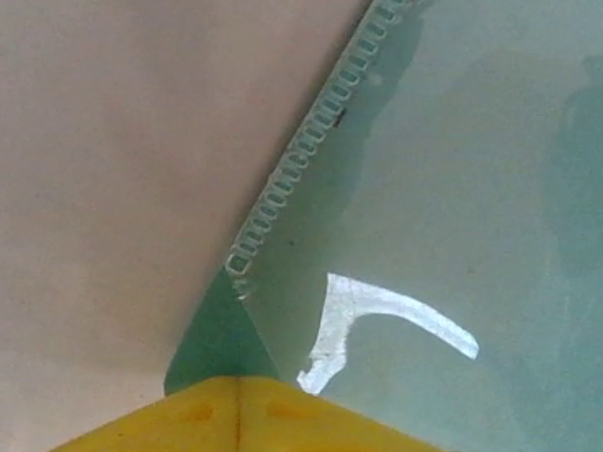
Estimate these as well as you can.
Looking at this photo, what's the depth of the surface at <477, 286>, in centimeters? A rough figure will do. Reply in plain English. The range from the camera to the surface at <477, 286> is 10 cm.
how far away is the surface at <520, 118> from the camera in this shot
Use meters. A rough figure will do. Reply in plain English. The distance from the camera to the surface at <520, 118> is 0.08 m.
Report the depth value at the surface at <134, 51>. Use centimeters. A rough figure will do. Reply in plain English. Measured from the camera, the surface at <134, 51> is 7 cm away.
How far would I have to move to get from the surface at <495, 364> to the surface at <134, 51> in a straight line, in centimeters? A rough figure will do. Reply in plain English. Taking depth into account, the surface at <495, 364> and the surface at <134, 51> are 8 cm apart.
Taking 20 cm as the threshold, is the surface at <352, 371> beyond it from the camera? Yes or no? no
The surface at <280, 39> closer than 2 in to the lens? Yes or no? no
